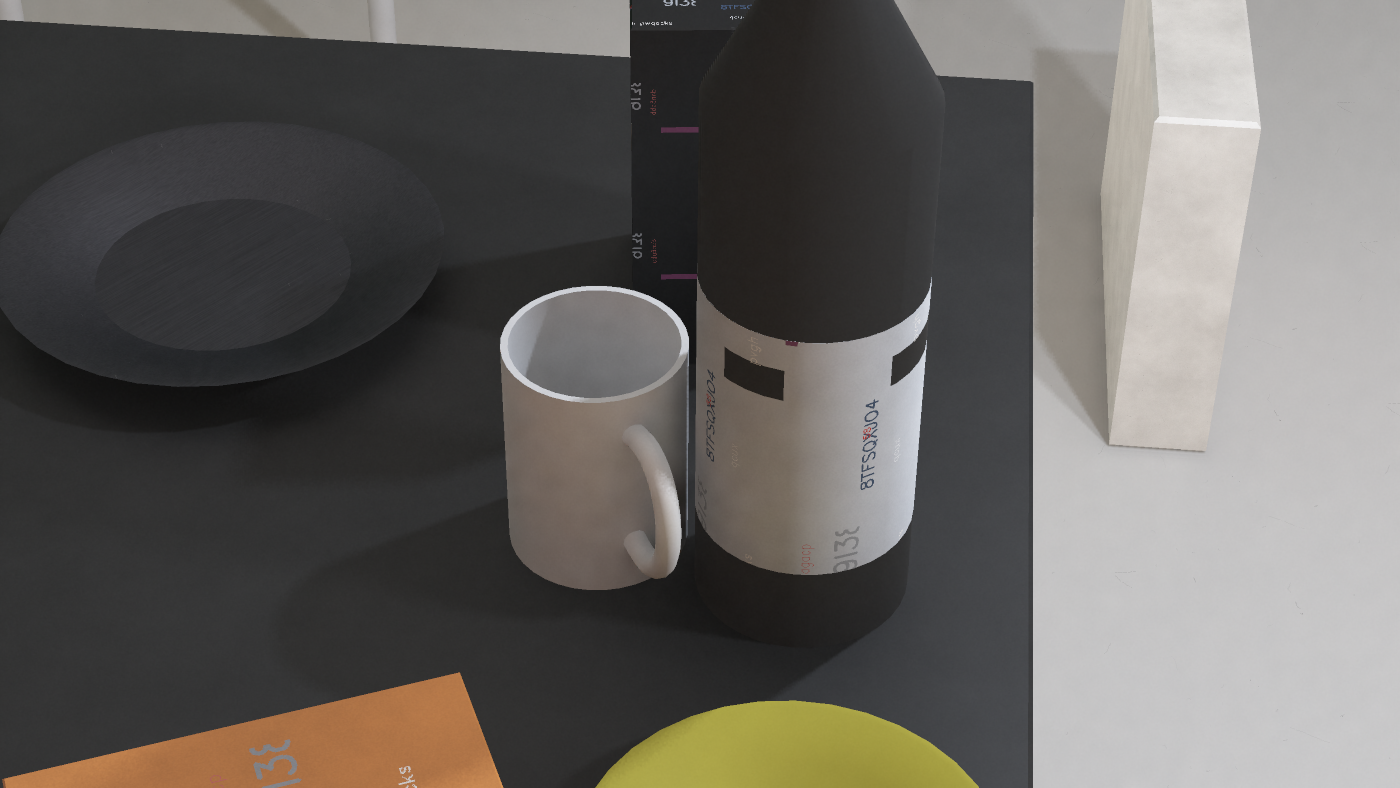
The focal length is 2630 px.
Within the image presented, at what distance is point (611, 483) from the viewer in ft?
3.413

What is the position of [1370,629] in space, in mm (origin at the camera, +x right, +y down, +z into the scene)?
(579, 203, 2273)

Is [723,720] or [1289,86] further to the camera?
[1289,86]

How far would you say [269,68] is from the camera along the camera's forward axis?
138.0 centimetres

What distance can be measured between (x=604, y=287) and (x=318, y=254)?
0.746 ft

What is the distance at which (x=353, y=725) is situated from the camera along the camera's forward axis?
0.929 m

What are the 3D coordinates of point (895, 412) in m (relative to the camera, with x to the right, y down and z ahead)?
(0.074, 0.007, 0.990)

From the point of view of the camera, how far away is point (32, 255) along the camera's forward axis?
1.226 m

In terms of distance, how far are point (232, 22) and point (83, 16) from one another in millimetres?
174

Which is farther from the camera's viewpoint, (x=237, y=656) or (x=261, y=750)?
(x=237, y=656)

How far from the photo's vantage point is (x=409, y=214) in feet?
4.108

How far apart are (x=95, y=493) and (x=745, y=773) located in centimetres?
32.0

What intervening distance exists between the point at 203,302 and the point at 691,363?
0.752ft

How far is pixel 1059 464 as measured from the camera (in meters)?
2.438

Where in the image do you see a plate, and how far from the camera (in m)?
[218,254], 1.246 m

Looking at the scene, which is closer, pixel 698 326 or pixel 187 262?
pixel 698 326

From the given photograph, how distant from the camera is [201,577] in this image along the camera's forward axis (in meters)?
1.080

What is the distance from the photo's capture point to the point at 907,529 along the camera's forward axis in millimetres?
1048
